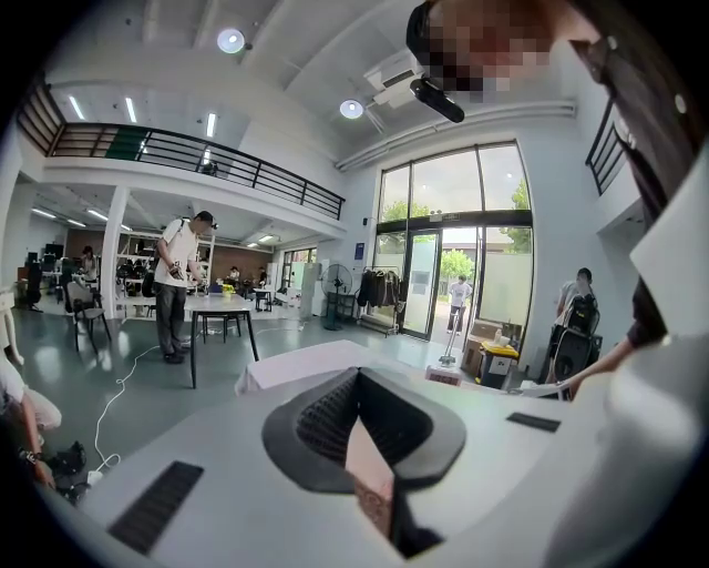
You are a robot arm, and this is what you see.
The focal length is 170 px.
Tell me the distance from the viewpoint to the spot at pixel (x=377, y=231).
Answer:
4.407 metres
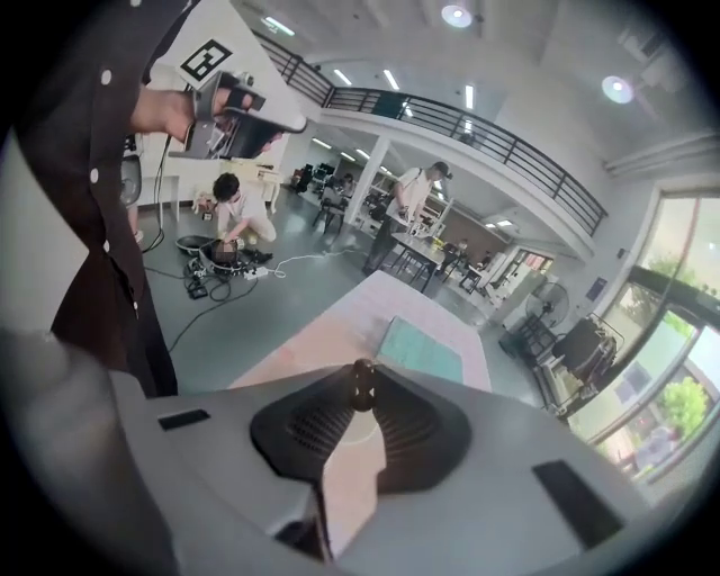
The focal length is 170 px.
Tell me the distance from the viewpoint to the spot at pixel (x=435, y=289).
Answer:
3.524 metres
